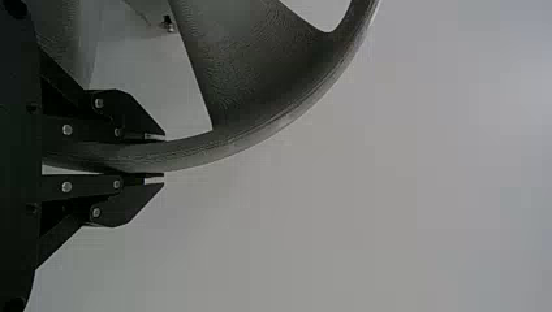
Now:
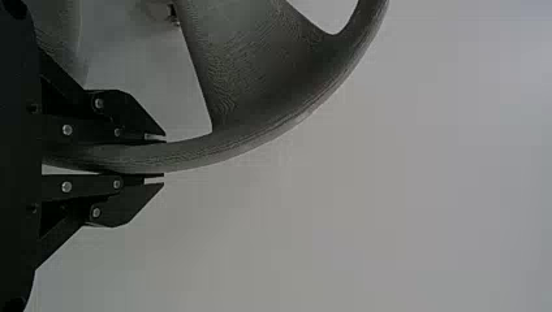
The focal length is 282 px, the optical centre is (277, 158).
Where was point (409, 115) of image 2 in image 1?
[372, 125]
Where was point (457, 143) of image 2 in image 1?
[414, 155]
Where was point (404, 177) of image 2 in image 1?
[362, 181]
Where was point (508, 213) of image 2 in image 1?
[453, 222]
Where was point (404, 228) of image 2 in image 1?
[358, 227]
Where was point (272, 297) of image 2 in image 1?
[232, 278]
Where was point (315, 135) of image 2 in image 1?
[285, 137]
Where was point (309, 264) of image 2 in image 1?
[268, 252]
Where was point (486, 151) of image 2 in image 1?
[439, 164]
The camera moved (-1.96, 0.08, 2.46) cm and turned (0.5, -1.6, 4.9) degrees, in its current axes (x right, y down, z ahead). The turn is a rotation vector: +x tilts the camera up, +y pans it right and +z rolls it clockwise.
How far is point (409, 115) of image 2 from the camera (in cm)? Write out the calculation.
Same point in image 1: (372, 125)
Lens distortion: small
With the camera's turn undone = (372, 125) rotated by (-0.5, 1.6, -4.9) degrees = (378, 119)
Parallax in x = 378 - 409 = -31 px
Pixels from centre = 378 - 277 = 101 px
Depth = (focal length * move right - pixels from centre * move ahead) / parallax = (282 * (-1.96) - 101 * 2.46) / (-31) = (-552.72 - 248.46) / (-31) = -801.18 / (-31) = 25.8 cm
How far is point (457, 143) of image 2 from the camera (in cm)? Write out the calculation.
Same point in image 1: (414, 155)
Lens distortion: small
With the camera's turn undone = (414, 155) rotated by (-0.5, 1.6, -4.9) degrees = (423, 145)
Parallax in x = 423 - 457 = -34 px
Pixels from centre = 423 - 277 = 146 px
Depth = (focal length * move right - pixels from centre * move ahead) / parallax = (282 * (-1.96) - 146 * 2.46) / (-34) = (-552.72 - 359.16) / (-34) = -911.88 / (-34) = 26.8 cm
